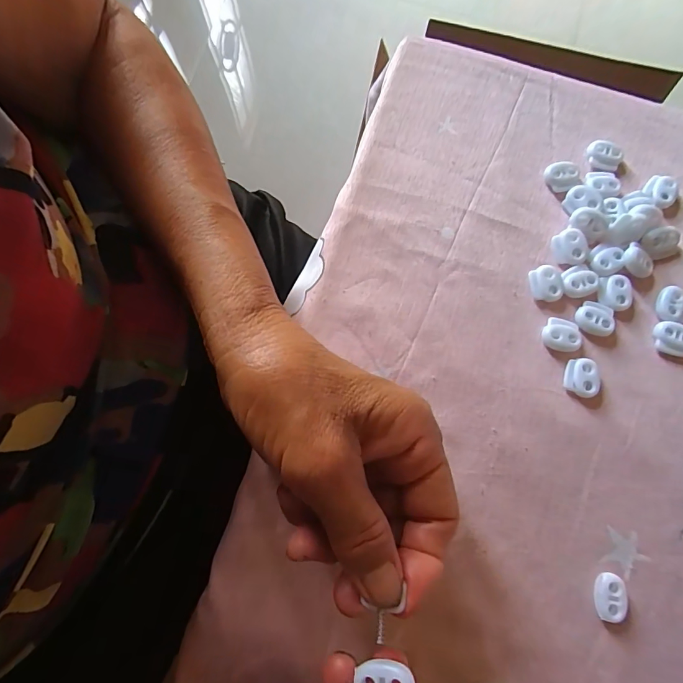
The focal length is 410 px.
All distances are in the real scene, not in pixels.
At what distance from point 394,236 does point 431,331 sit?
64mm

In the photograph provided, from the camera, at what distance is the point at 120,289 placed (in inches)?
8.02

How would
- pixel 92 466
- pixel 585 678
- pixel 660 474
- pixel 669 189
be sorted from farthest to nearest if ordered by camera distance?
pixel 669 189 → pixel 660 474 → pixel 585 678 → pixel 92 466

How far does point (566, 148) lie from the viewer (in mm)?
272

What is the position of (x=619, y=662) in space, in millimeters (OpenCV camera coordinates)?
(140, 162, 207)

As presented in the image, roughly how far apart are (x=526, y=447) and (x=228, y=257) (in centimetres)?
18.5

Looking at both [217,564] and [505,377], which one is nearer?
[217,564]

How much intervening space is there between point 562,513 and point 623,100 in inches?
10.85

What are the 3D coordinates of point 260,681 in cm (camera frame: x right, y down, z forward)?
(-3.9, 16.3, 19.7)

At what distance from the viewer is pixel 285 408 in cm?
14.8

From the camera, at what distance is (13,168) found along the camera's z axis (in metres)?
0.138

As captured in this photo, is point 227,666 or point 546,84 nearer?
point 227,666

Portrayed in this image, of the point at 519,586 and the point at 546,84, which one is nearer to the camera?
the point at 519,586

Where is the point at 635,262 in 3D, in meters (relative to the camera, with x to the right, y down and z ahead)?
(0.176, -0.047, 0.247)

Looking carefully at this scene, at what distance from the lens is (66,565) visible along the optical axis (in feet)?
0.605

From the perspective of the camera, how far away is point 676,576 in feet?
0.710

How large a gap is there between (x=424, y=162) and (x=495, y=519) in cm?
21.9

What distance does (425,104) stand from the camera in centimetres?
27.7

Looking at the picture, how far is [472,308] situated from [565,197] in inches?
3.86

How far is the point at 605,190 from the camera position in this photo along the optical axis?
0.849ft

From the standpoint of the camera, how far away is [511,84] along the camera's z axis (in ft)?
0.927

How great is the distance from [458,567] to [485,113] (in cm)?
27.9

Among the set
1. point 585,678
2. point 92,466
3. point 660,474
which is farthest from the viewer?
point 660,474
